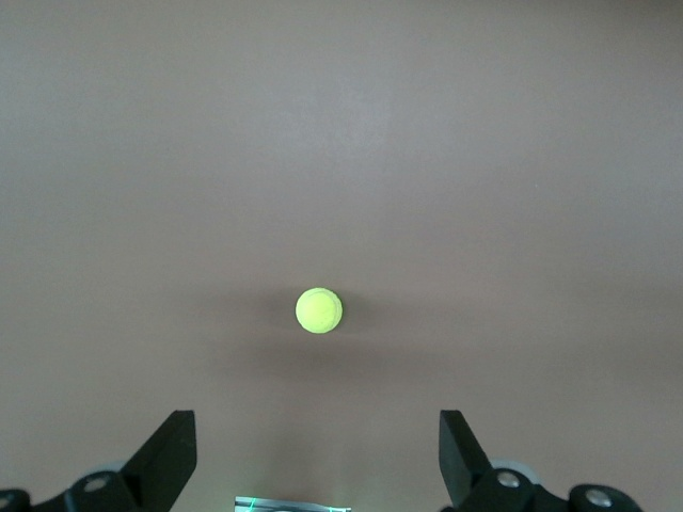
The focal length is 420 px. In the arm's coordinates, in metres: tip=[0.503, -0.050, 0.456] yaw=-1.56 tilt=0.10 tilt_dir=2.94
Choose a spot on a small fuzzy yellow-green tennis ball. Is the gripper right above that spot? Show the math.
Small fuzzy yellow-green tennis ball: at (318, 306)
Spot straight below the gripper: (344, 244)
Error right in the image ≈ -0.036 m
Error up in the image ≈ -0.077 m
Image right, in the arm's axes = (cos(yaw), sin(yaw)) = (cos(-1.56), sin(-1.56)) = (0.011, -1.000)
Image up, in the arm's axes = (-sin(yaw), cos(yaw)) = (1.000, 0.011)
Move = error right × image right + error up × image up = -0.036 × (0.011, -1.000) + (-0.077) × (1.000, 0.011) = (-0.077, 0.035) m
New position = tip + move = (0.503, -0.050) + (-0.077, 0.035) = (0.426, -0.015) m
Length of the move = √((-0.077)² + 0.035²) = 0.085 m
Lined up (within 0.02 m)? 0.085 ≥ 0.02, so no
